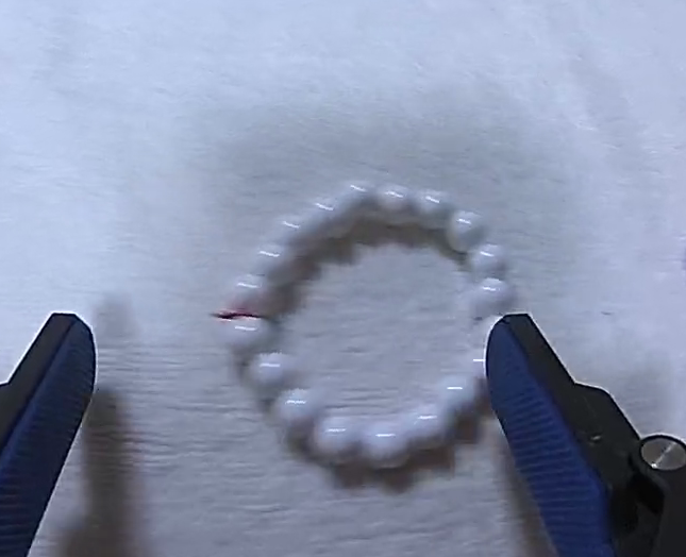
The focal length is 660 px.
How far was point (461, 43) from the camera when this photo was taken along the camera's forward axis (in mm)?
195

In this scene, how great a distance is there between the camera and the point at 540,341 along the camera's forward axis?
0.364 ft

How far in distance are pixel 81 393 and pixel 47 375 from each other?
0.058ft

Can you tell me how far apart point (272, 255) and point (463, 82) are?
0.08m

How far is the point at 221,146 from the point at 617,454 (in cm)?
12.1

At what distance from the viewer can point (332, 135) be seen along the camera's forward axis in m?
0.17

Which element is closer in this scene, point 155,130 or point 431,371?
point 431,371

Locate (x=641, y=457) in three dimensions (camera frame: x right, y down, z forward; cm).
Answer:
(4.1, 2.6, 8.1)

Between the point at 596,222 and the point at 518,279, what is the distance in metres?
0.03

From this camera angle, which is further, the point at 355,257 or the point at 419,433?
the point at 355,257

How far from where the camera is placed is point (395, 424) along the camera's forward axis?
13.4 centimetres

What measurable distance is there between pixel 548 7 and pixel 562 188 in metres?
0.08

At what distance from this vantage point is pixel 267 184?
0.520 feet

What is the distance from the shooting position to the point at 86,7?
0.18 m

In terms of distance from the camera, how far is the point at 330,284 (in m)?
0.15

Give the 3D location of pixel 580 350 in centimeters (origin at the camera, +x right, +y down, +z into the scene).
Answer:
(5.7, 1.9, 15.0)

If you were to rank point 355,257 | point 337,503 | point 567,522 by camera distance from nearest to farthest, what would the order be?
point 567,522
point 337,503
point 355,257

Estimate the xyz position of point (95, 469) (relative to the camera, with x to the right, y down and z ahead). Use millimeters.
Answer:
(-48, 40, 120)

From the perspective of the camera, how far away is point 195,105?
16.9cm

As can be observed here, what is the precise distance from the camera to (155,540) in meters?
0.12

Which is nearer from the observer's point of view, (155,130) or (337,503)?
(337,503)

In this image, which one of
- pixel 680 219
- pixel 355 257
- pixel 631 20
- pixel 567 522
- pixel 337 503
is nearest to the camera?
pixel 567 522

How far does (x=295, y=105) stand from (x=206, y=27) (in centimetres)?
4.3
